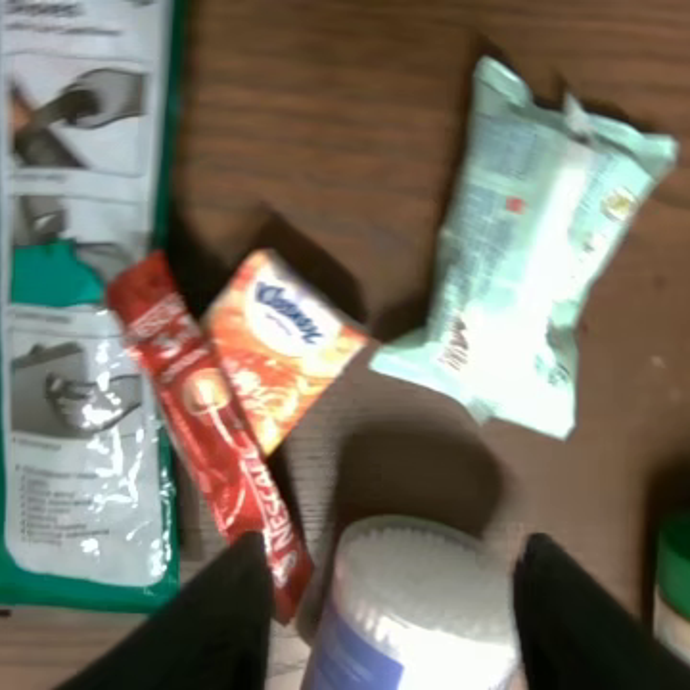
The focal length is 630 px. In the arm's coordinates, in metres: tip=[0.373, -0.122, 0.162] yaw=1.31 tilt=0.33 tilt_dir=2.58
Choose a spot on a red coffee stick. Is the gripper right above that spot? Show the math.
Red coffee stick: at (167, 345)
Where the gripper would land: (344, 368)
Gap right in the image ≈ -0.060 m
Gap up in the image ≈ 0.017 m
Image right, in the arm's axes = (cos(yaw), sin(yaw)) = (cos(1.31), sin(1.31)) = (0.258, 0.966)
Image up, in the arm's axes = (-sin(yaw), cos(yaw)) = (-0.966, 0.258)
Move = gap right × image right + gap up × image up = -0.060 × (0.258, 0.966) + 0.017 × (-0.966, 0.258) = (-0.032, -0.054) m
Goal = tip + move = (0.373, -0.122) + (-0.032, -0.054) = (0.341, -0.176) m
Length of the move = √((-0.032)² + (-0.054)²) = 0.063 m
Lined up (within 0.02 m)? 0.063 ≥ 0.02, so no
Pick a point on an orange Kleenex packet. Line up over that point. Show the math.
Orange Kleenex packet: at (288, 342)
Where the gripper would land: (344, 368)
Gap right in the image ≈ -0.022 m
Gap up in the image ≈ 0.016 m
Image right, in the arm's axes = (cos(yaw), sin(yaw)) = (cos(1.31), sin(1.31)) = (0.258, 0.966)
Image up, in the arm's axes = (-sin(yaw), cos(yaw)) = (-0.966, 0.258)
Move = gap right × image right + gap up × image up = -0.022 × (0.258, 0.966) + 0.016 × (-0.966, 0.258) = (-0.021, -0.017) m
Goal = tip + move = (0.373, -0.122) + (-0.021, -0.017) = (0.352, -0.139) m
Length of the move = √((-0.021)² + (-0.017)²) = 0.027 m
Lined up already (within 0.02 m)? 0.027 ≥ 0.02, so no
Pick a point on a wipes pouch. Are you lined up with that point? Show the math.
Wipes pouch: at (564, 169)
Where the gripper would land: (344, 368)
Gap right in the image ≈ 0.078 m
Gap up in the image ≈ 0.080 m
Image right, in the arm's axes = (cos(yaw), sin(yaw)) = (cos(1.31), sin(1.31)) = (0.258, 0.966)
Image up, in the arm's axes = (-sin(yaw), cos(yaw)) = (-0.966, 0.258)
Move = gap right × image right + gap up × image up = 0.078 × (0.258, 0.966) + 0.080 × (-0.966, 0.258) = (-0.057, 0.096) m
Goal = tip + move = (0.373, -0.122) + (-0.057, 0.096) = (0.316, -0.026) m
Length of the move = √((-0.057)² + 0.096²) = 0.112 m
Lined up (within 0.02 m)? 0.112 ≥ 0.02, so no
